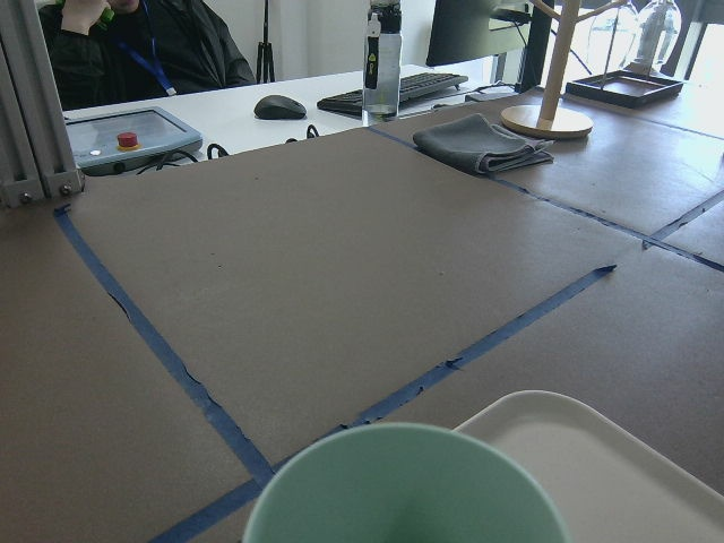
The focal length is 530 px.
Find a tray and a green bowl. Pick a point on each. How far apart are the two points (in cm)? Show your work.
Tray: pixel (617, 491), depth: about 24.4 cm
Green bowl: pixel (378, 483), depth: about 17.5 cm
Offset across the image: about 11.8 cm
Depth offset = 24.4 - 17.5 = 6.9 cm
Straight-line distance = sqrt(offset across the image^2 + depth offset^2) = sqrt(11.8^2 + 6.9^2) = 13.7 cm
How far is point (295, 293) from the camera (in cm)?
37.7
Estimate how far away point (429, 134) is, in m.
0.647
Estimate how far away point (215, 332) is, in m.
0.336
